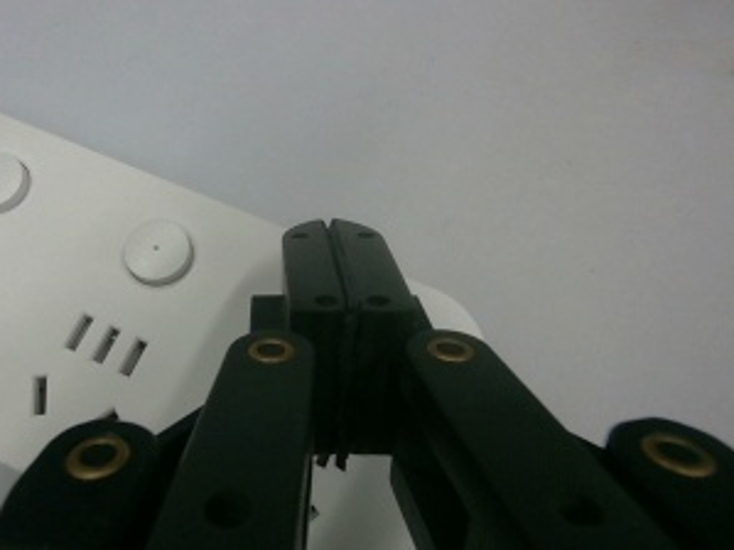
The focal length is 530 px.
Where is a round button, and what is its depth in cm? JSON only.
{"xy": [158, 246], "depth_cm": 11.6}
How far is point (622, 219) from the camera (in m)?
0.151
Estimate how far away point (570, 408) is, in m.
0.134
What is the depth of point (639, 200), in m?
0.153
